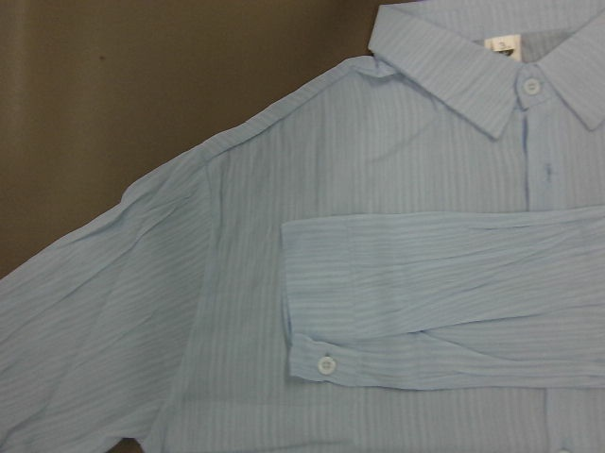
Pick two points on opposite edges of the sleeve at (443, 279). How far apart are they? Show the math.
Physical size ~ 12.1 cm
Endpoints: (443, 212), (445, 388)
Size in pixels = sqrt((445 - 443)**2 + (388 - 212)**2) = 176 px
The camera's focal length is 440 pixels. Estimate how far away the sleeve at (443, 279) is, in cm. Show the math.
Depth = focal length * physical size / size in pixels = 440 * 12.1 / 176 = 30.2 cm
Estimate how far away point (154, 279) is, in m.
0.338
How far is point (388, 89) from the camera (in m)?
0.340
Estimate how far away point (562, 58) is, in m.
0.321
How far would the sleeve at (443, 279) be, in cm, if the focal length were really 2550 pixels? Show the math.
Depth = focal length * physical size / size in pixels = 2550 * 12.1 / 176 = 175.3 cm
